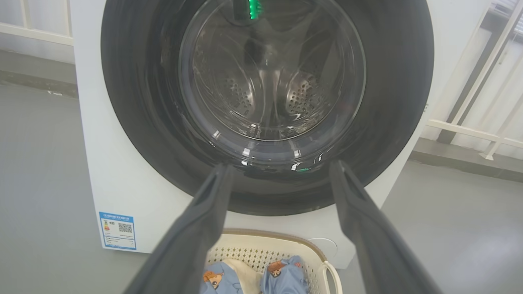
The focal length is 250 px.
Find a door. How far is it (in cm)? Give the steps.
Position in the image: (393, 75)
Edges: (106, 82), (430, 82)
Span in pixels = 430 - 106 = 324 px
Real span: about 47.4 cm
Depth = focal length * real span / span in pixels = 250 * 47.4 / 324 = 36.6 cm
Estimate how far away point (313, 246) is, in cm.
54.3
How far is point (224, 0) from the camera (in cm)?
35.0
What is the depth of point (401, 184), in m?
1.19
